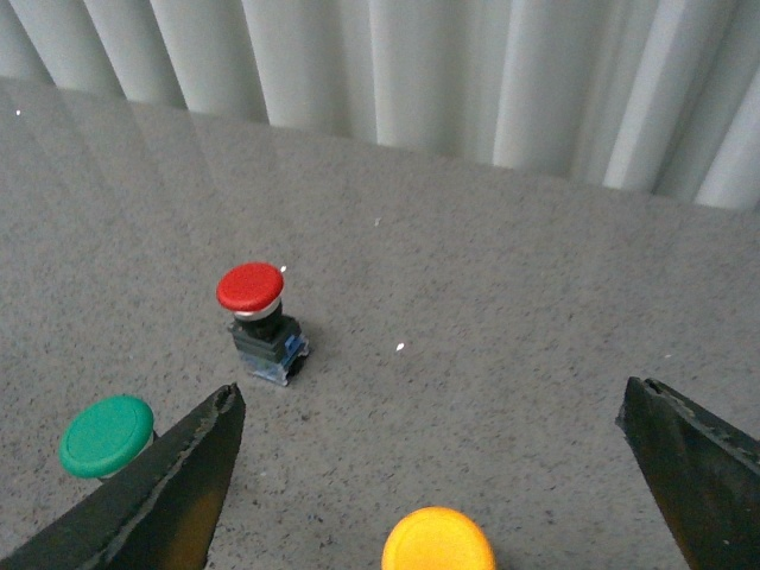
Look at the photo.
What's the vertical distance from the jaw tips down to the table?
The tool tip's height over the table is 16.7 cm.
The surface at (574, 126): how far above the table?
The surface at (574, 126) is 3.2 cm above the table.
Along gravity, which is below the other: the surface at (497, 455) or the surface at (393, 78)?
Of the surface at (497, 455) and the surface at (393, 78), the surface at (497, 455) is lower.
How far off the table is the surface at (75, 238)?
Relative to the table, the height of the surface at (75, 238) is 0.0 cm.
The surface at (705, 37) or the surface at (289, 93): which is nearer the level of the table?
The one that's lower is the surface at (289, 93).
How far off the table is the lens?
The camera is 25.3 cm above the table.
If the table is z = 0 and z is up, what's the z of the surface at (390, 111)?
Measured up from the table, the surface at (390, 111) is at 3.3 cm.
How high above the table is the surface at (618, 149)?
Relative to the table, the height of the surface at (618, 149) is 3.0 cm.
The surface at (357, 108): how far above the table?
Relative to the table, the height of the surface at (357, 108) is 1.6 cm.
